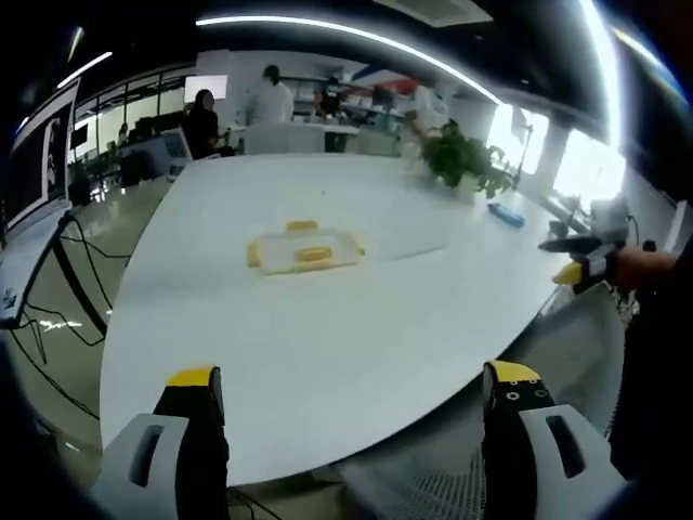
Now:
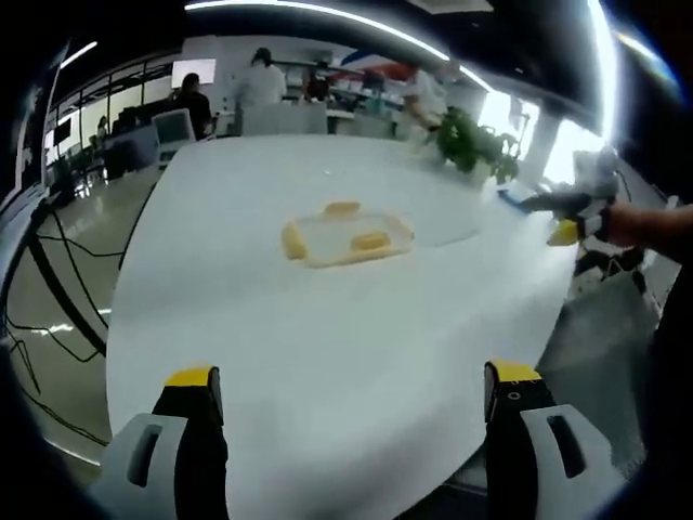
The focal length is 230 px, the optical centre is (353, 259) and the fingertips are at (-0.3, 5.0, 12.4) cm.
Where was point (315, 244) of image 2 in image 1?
[270, 255]
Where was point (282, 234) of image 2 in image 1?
[248, 246]
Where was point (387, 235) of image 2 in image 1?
[330, 250]
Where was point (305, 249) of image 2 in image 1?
[260, 259]
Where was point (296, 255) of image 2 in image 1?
[254, 263]
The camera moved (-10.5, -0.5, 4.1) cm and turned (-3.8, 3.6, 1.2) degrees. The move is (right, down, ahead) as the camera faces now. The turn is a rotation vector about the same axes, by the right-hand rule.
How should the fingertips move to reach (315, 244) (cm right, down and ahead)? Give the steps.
In image 1: (270, 255)
Lens distortion: too large to triangulate
Estimated depth ≈ 31.2 cm
Right of the camera = (x - centre x) × depth / focal length = (315 - 353) × 31.2 / 230 = -5.2 cm
Down from the camera = (y - centre y) × depth / focal length = (244 - 259) × 31.2 / 230 = -2.0 cm
From the fingertips = (right, down, depth) - fingertips = (-5.2, -2.0, 31.2) - (-0.3, 5.0, 12.4) = (-4.9, -7.0, 18.8) cm
If I closed now, would that point be between the fingertips? no
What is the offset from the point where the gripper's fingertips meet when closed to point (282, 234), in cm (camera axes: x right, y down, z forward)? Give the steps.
In image 1: (248, 246)
Lens distortion: too large to triangulate
Estimated depth ≈ 32.7 cm
Right of the camera ≈ -10.5 cm
Down from the camera ≈ -3.7 cm
From the fingertips = (right, down, depth) - fingertips = (-10.5, -3.7, 32.7) - (-0.3, 5.0, 12.4) = (-10.2, -8.7, 20.3) cm
If I closed now, would that point be between the fingertips? no
